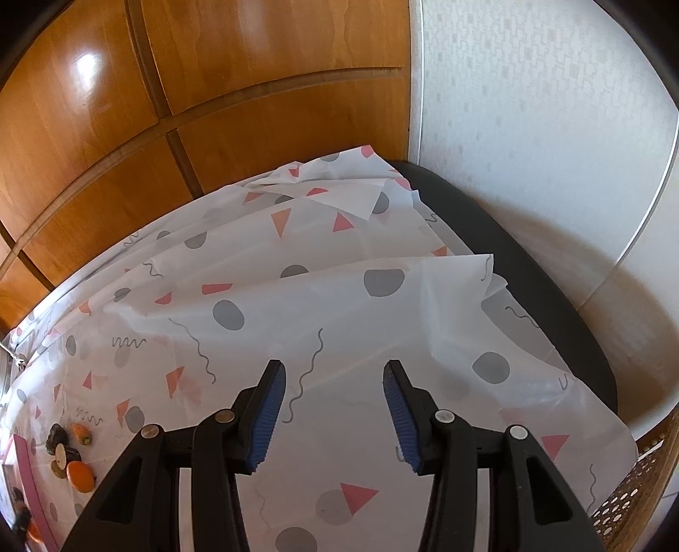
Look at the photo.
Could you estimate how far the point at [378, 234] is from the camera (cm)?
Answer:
roughly 28.1 centimetres
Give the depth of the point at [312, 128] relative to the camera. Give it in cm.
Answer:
roughly 33.6 centimetres
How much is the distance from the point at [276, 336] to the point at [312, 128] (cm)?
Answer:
roughly 31.2 centimetres
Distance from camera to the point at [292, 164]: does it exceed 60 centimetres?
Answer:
no
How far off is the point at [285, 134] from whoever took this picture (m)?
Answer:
roughly 0.328 metres
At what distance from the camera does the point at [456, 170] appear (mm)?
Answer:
roughly 351 millimetres
